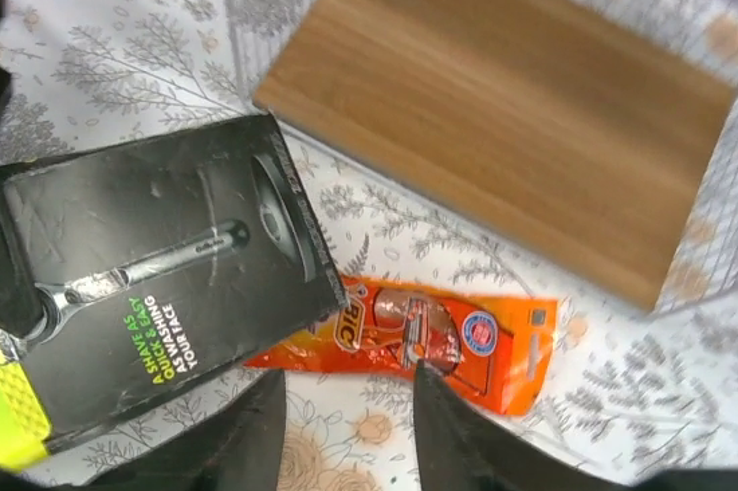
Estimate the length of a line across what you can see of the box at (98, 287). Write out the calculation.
Physical size ≈ 9.9 cm
Opposite edges: (45, 163), (150, 408)
Size in the image = √((150 − 45)² + (408 − 163)²) = 267 px
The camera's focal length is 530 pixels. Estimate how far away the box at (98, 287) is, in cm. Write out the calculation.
Distance = focal length × physical size ÷ size in the image = 530 × 9.9 ÷ 267 = 19.7 cm
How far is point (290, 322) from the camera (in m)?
0.230
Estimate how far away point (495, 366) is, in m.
0.306
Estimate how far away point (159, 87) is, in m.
0.344
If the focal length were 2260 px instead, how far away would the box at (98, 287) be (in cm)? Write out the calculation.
Distance = focal length × physical size ÷ size in the image = 2260 × 9.9 ÷ 267 = 83.8 cm
